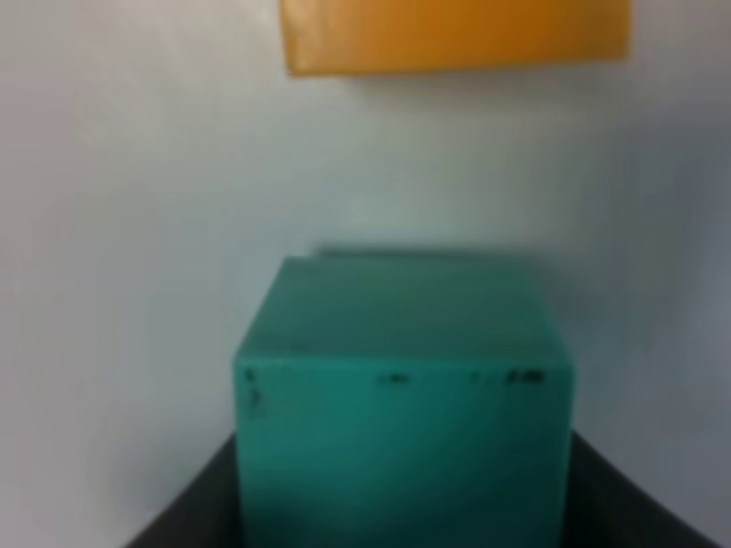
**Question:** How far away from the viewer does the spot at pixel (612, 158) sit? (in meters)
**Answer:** 0.119m

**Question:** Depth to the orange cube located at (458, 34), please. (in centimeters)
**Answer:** 9.0cm

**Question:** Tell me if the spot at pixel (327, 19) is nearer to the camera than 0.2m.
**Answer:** yes

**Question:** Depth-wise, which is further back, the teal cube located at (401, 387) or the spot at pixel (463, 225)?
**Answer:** the spot at pixel (463, 225)

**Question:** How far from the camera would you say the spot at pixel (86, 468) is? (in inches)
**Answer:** 5.4in

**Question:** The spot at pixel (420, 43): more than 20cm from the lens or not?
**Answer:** no

